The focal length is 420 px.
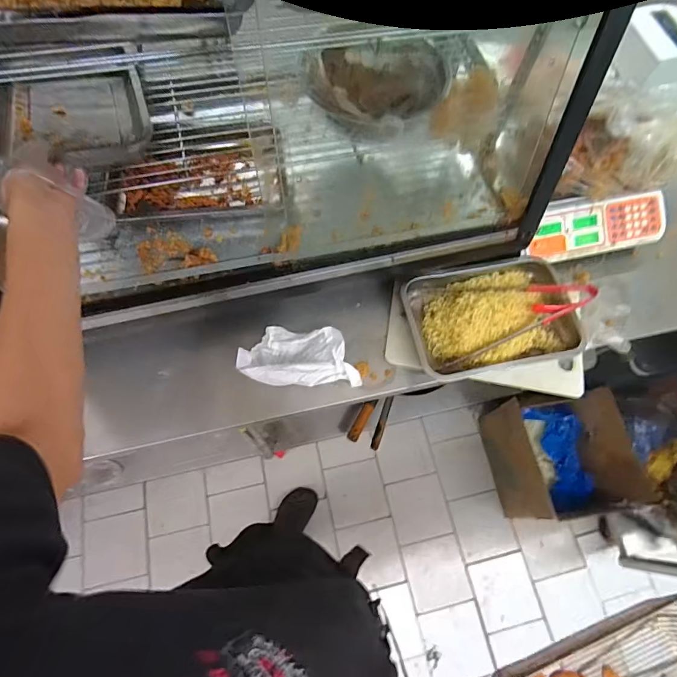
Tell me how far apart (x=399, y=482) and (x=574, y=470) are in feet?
1.971

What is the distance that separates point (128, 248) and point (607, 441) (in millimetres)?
1461

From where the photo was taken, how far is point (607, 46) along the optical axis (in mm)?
531

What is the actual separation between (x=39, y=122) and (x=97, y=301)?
0.279 meters

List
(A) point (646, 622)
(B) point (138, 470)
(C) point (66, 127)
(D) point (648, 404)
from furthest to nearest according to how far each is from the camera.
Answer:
(B) point (138, 470), (D) point (648, 404), (A) point (646, 622), (C) point (66, 127)

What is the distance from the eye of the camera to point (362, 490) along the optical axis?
1515 mm

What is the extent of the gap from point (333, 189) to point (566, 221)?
1.566 feet

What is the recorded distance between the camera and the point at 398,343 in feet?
2.564

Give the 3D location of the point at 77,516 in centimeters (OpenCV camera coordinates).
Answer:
(-84.6, 57.8, 135.5)

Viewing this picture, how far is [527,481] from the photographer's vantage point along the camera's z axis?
1.296 m

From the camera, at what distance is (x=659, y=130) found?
2.388ft

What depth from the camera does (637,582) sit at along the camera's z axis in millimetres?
1446

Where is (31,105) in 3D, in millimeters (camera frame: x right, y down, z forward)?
(-476, -362, 649)

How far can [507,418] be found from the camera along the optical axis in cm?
139.1

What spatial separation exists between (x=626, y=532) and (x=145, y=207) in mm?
1630

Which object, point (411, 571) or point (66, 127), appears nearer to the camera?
point (66, 127)

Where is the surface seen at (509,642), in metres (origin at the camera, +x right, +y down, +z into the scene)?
(0.556, 0.988, 1.359)

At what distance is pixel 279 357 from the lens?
766mm

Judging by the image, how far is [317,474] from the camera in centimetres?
151.9

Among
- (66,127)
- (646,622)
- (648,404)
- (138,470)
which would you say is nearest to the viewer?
(66,127)

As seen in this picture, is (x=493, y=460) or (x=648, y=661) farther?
(x=493, y=460)

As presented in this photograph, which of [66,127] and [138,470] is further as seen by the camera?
[138,470]

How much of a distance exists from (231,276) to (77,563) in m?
1.339
